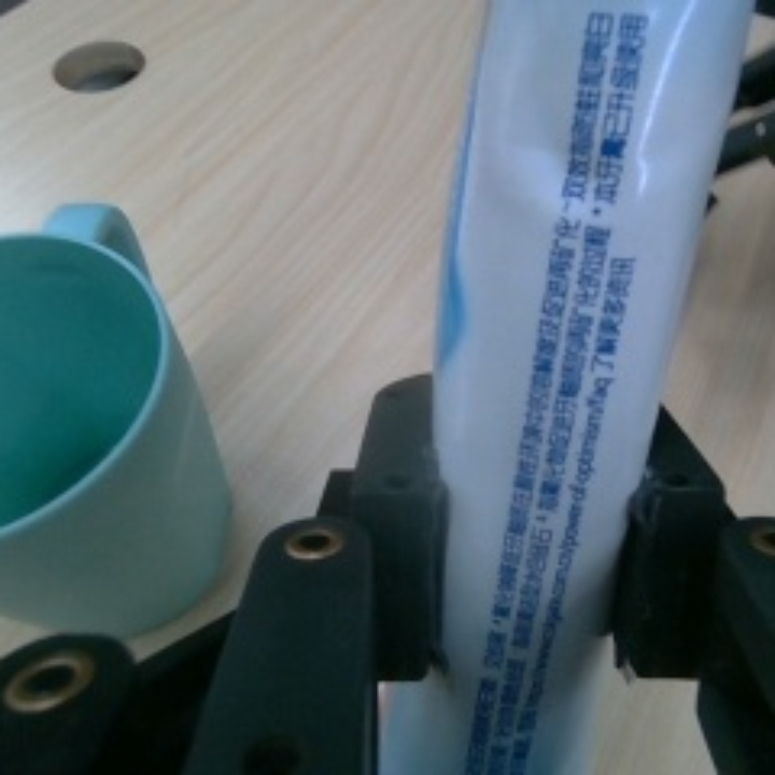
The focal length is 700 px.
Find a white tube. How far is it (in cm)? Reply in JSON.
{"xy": [605, 75], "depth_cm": 6.3}
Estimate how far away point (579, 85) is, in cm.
6.4
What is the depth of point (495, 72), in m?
0.067
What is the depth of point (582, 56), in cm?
6.3
